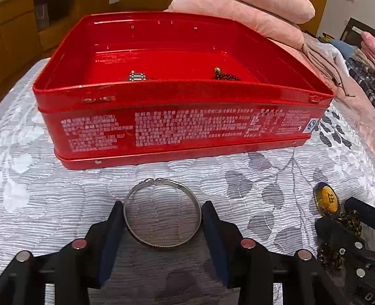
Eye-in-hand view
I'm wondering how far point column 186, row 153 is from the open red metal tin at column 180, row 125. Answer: 1.2 inches
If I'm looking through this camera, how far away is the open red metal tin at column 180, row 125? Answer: 4.9 inches
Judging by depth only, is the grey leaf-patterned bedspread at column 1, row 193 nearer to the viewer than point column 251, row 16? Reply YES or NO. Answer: YES
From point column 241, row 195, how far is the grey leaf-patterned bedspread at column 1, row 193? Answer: 7.2 inches
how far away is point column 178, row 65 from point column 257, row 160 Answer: 6.9 inches
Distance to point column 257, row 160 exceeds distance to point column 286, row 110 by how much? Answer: 1.0 inches
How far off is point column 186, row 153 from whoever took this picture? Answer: 5.8 inches
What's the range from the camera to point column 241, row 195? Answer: 5.6 inches
